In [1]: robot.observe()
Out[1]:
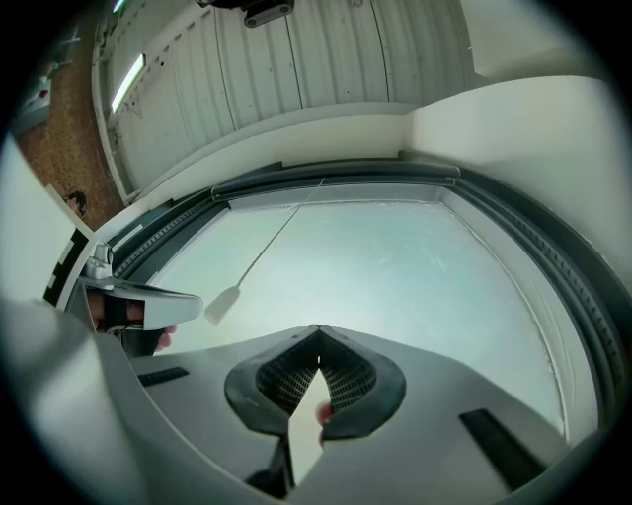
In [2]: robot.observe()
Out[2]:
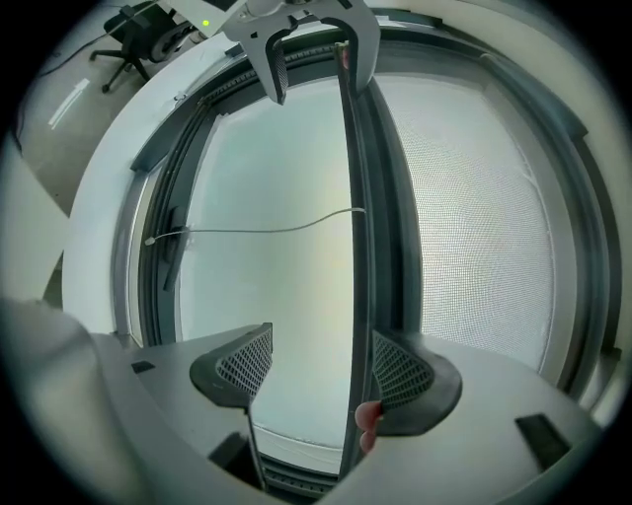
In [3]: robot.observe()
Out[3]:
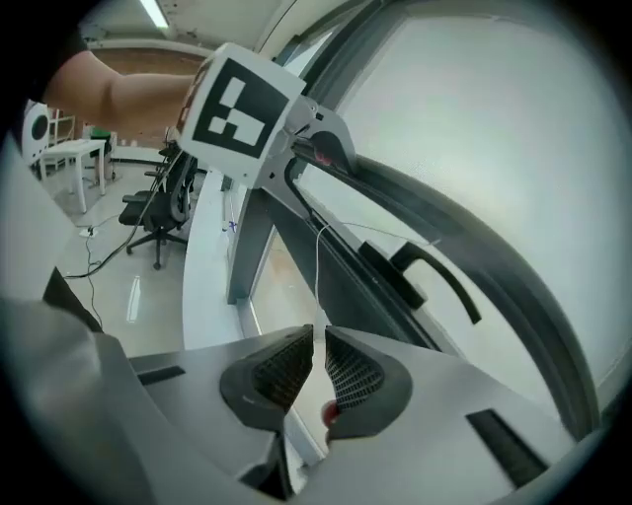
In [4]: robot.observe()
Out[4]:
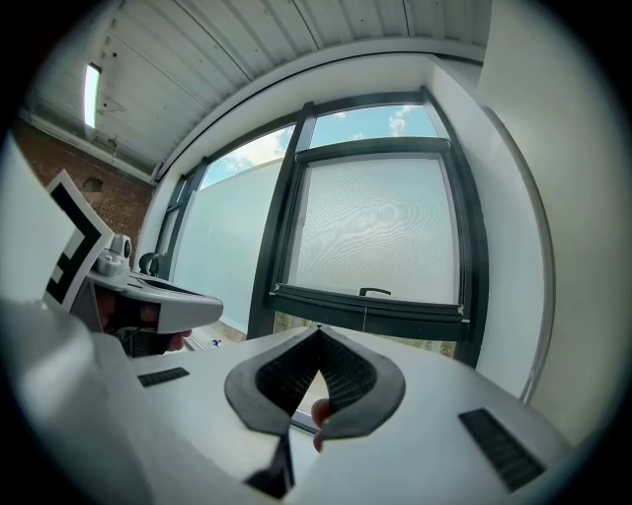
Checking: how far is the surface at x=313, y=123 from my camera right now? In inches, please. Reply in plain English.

Around 37.4 inches.

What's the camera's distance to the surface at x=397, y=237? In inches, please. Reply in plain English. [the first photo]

10.4 inches.

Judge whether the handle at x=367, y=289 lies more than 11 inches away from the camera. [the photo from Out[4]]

yes

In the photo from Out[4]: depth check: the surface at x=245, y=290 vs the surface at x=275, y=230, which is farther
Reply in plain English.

The surface at x=245, y=290 is farther.

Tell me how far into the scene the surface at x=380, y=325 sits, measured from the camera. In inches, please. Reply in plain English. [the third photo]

Approximately 6.1 inches.

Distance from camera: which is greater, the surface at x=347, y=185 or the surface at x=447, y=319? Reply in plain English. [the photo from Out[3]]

That would be the surface at x=347, y=185.

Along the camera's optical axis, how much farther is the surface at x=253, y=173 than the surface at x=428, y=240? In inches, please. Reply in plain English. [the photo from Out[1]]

The surface at x=253, y=173 sits 20.7 inches further back.

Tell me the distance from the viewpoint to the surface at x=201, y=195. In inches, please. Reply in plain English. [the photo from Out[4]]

Roughly 55.5 inches.

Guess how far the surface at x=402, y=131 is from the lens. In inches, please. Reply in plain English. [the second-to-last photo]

Estimated at 7.8 inches.

